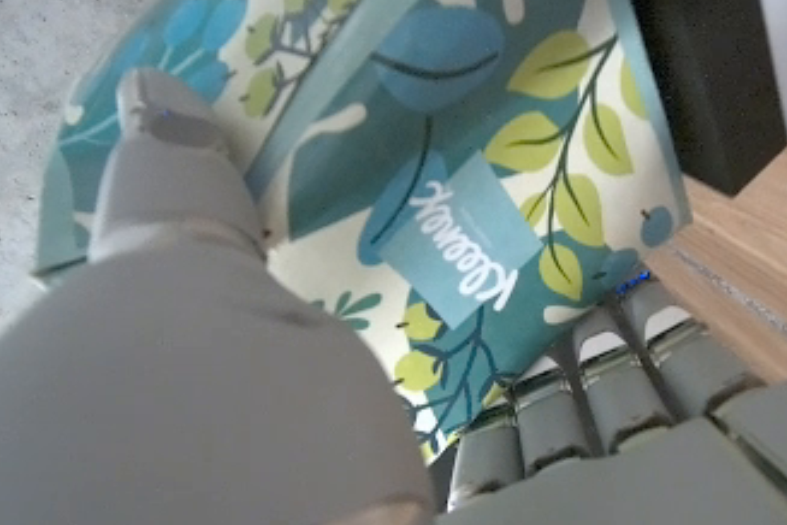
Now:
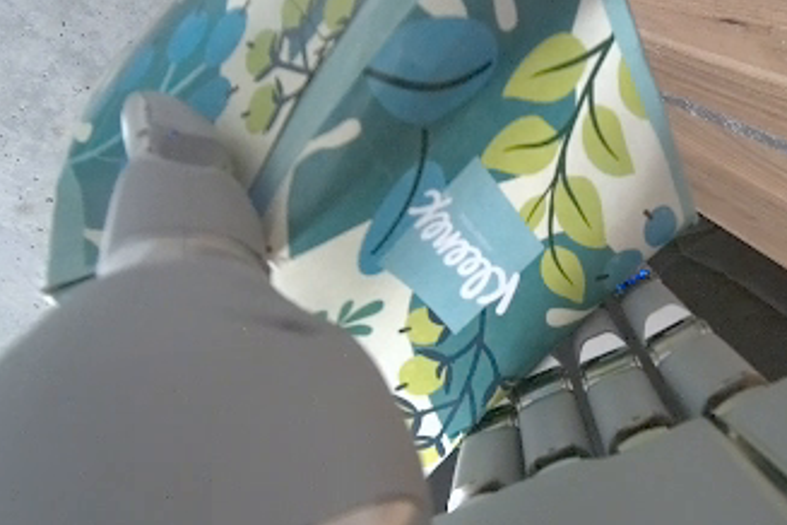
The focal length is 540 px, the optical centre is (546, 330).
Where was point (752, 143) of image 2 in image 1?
[669, 254]
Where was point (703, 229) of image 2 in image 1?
hidden
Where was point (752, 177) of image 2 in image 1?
[672, 282]
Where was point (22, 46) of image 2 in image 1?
out of view
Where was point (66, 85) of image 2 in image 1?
out of view
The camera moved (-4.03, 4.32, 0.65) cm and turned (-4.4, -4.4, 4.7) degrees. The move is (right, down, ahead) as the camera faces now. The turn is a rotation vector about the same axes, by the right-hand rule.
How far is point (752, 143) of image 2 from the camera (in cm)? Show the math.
In image 1: (669, 254)
Lens distortion: small, but non-square pixels can throw off triangulation
Depth ≈ 51.9 cm
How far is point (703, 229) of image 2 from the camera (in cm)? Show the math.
In image 1: hidden, so can't triangulate
Depth ≈ 80.8 cm
